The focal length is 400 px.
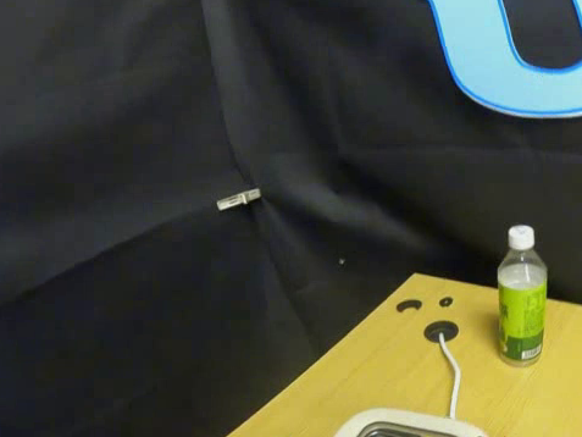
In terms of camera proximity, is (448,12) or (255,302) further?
(255,302)

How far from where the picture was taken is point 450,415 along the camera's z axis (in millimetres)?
385

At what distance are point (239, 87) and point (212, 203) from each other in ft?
1.017

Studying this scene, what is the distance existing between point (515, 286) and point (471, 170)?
27.0 centimetres

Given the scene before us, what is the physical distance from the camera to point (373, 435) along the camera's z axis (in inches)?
9.07

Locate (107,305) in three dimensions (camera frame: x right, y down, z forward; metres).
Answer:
(-0.390, 0.185, 0.757)

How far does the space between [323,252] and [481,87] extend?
1.854 feet

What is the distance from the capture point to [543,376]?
1.291 feet

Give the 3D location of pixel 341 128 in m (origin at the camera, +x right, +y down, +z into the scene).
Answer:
(0.091, -0.205, 0.771)

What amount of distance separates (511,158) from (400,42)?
0.289 meters

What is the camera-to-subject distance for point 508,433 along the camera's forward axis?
0.329 meters

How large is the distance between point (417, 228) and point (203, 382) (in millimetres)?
627

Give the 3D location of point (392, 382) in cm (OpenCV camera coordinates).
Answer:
(13.0, 25.0, 47.8)

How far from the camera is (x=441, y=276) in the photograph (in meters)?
0.747

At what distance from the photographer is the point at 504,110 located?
524 mm

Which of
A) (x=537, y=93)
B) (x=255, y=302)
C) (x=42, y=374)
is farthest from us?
(x=255, y=302)

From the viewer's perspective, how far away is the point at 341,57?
0.698 meters

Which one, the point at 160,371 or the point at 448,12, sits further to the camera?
the point at 160,371

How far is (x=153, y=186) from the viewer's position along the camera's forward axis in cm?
82.5

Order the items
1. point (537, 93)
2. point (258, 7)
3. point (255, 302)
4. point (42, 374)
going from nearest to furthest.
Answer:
point (537, 93)
point (42, 374)
point (258, 7)
point (255, 302)

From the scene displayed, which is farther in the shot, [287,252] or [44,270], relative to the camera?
[287,252]

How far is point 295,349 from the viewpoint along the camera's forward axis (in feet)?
3.269

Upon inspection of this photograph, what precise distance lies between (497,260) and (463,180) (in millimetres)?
176
